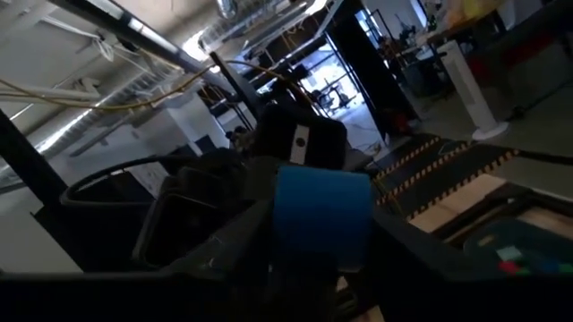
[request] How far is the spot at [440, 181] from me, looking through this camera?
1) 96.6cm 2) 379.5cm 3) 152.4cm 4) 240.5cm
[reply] 4)
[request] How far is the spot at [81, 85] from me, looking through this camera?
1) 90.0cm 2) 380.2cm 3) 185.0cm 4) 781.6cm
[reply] 2)
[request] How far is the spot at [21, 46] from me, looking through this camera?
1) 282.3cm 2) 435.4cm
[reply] 1)
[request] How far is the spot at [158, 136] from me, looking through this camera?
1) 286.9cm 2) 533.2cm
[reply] 2)
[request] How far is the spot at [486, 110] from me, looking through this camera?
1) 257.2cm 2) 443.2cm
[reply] 1)
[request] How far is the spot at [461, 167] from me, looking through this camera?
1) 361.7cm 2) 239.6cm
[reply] 2)
